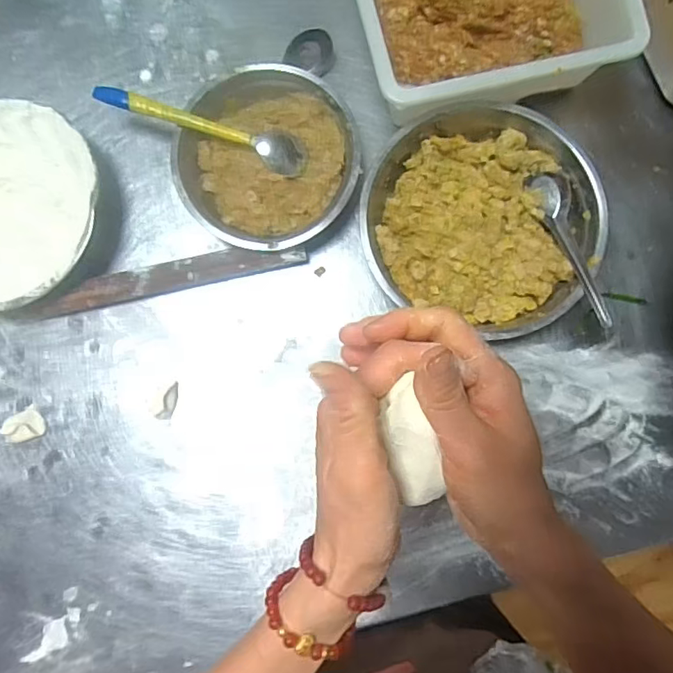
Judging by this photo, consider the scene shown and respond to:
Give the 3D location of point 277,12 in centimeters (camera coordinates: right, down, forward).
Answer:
(-6.3, -34.3, 55.7)

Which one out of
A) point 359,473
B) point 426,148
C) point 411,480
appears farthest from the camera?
point 426,148

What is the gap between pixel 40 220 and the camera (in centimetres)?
50.5

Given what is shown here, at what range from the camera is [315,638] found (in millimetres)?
233

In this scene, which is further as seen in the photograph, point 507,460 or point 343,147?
point 343,147

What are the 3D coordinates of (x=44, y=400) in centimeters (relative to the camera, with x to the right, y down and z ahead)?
(-29.5, 6.4, 53.2)

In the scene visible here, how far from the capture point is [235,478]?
1.715 ft

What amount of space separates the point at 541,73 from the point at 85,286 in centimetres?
46.5

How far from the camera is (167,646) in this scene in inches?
19.92

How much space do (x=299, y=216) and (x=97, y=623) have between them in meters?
0.443

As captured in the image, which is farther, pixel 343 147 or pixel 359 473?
pixel 343 147

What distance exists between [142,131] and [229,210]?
138 millimetres

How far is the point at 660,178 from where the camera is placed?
21.55 inches

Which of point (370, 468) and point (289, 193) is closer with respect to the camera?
point (370, 468)

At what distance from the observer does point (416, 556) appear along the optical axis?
0.525 metres

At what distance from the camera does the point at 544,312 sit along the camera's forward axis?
483mm

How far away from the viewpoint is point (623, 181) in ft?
1.817

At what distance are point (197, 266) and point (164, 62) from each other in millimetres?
239

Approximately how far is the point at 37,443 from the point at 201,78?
16.39 inches

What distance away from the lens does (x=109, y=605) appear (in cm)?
51.2

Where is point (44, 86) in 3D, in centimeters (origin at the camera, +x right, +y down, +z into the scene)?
(-31.2, -26.7, 56.2)

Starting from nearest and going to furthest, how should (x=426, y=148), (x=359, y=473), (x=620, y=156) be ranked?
1. (x=359, y=473)
2. (x=426, y=148)
3. (x=620, y=156)

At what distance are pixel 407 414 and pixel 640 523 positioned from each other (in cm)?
41.6
